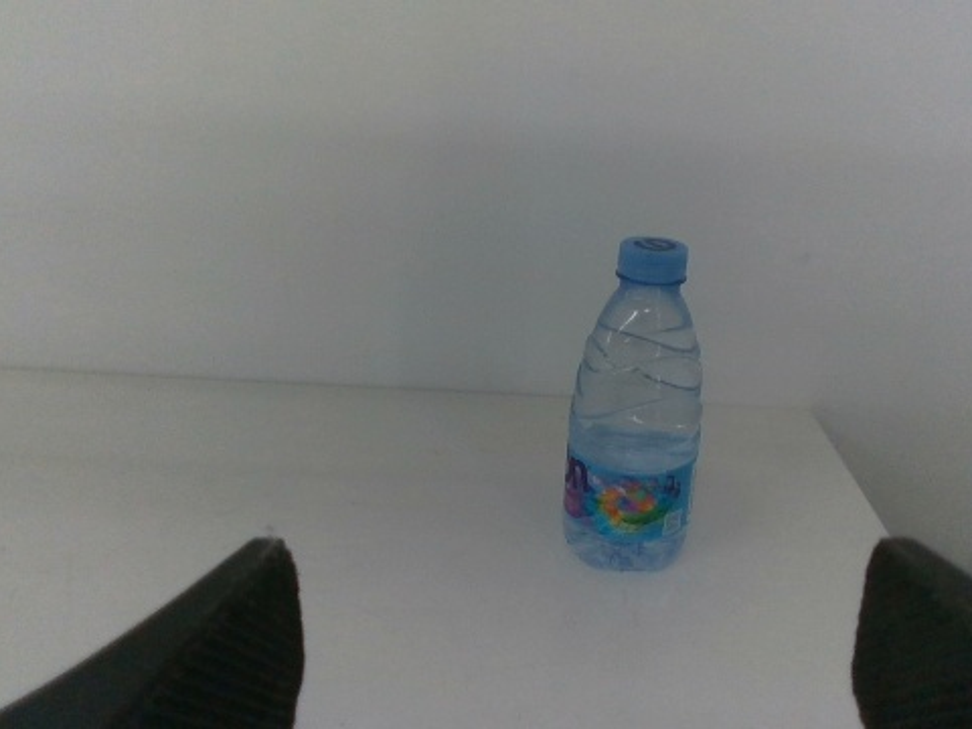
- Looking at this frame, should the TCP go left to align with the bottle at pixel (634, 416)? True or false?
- false
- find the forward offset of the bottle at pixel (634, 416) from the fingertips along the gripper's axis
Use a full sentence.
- Measured along the approach axis, the fingertips are short of the bottle at pixel (634, 416) by 30.0 cm.
